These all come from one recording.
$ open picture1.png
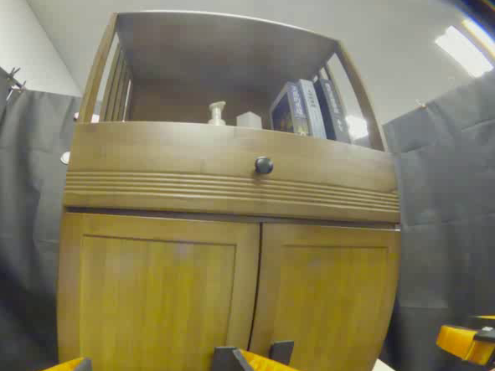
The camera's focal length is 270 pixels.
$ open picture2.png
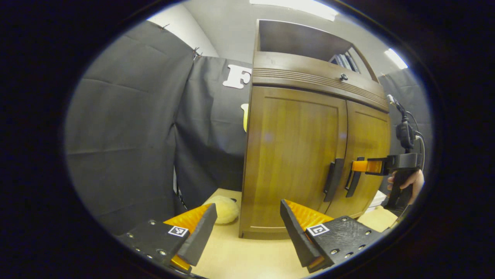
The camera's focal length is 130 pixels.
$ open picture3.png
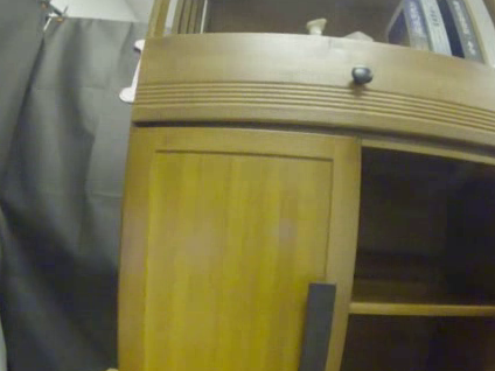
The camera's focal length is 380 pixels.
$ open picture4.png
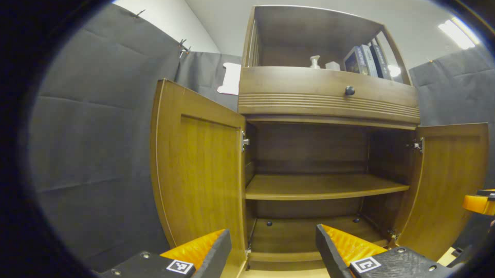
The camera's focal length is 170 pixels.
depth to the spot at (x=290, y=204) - 39.8 centimetres
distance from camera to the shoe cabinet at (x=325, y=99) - 19.2 centimetres
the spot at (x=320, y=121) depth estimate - 19.6 centimetres
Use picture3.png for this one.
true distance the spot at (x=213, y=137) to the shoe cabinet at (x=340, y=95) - 18.1 centimetres
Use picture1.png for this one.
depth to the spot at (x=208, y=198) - 28.6 centimetres
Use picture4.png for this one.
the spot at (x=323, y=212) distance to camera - 38.3 centimetres
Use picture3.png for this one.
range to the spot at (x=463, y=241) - 68.3 centimetres
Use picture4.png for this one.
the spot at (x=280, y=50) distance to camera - 38.5 centimetres
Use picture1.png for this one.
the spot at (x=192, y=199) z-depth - 28.0 centimetres
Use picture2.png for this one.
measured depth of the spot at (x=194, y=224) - 8.3 centimetres
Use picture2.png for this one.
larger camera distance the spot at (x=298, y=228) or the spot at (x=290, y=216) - The spot at (x=290, y=216)
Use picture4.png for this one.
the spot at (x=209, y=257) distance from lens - 7.8 centimetres
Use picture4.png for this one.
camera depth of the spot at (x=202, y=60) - 56.7 centimetres
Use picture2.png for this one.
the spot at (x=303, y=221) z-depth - 8.6 centimetres
